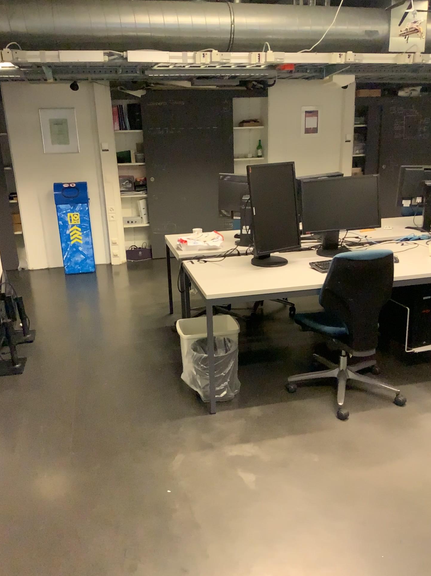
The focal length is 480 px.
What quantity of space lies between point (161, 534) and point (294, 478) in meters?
0.66

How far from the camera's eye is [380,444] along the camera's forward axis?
2451 mm

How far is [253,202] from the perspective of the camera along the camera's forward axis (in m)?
2.91

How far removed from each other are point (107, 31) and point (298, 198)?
2306mm

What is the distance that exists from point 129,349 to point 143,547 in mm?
1908

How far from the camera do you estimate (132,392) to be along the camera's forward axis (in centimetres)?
304

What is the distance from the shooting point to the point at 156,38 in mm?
4125

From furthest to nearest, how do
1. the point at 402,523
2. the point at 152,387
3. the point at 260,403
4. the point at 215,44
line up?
the point at 215,44
the point at 152,387
the point at 260,403
the point at 402,523

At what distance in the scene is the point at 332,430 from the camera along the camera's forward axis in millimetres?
2581

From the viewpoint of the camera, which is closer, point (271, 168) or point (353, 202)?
point (271, 168)

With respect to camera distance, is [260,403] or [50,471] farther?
[260,403]

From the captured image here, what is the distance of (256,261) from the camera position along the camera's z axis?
308 centimetres

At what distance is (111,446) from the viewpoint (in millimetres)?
2509

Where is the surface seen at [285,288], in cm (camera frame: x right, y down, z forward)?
(39, 0, 267)

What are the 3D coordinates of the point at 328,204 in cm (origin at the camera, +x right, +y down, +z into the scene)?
(76, -56, 322)

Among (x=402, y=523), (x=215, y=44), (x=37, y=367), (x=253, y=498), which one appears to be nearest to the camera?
(x=402, y=523)

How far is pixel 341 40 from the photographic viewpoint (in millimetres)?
4260

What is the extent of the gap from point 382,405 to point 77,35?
12.2 feet

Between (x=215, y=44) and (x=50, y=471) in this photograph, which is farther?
(x=215, y=44)

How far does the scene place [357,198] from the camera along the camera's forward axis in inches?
128

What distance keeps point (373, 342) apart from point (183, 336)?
117cm

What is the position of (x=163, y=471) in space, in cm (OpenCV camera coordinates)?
(-25, 88, 231)

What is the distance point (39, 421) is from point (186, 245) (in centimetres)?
153
